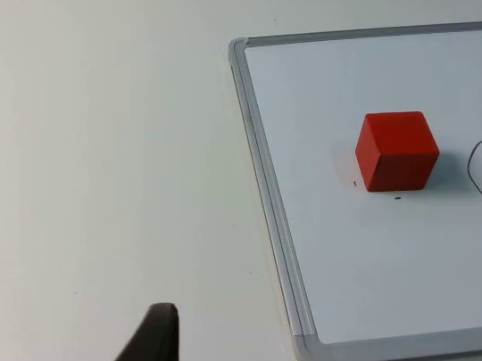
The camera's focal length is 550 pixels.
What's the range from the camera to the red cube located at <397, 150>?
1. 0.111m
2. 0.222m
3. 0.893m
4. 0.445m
4
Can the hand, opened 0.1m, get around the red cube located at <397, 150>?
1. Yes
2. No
1
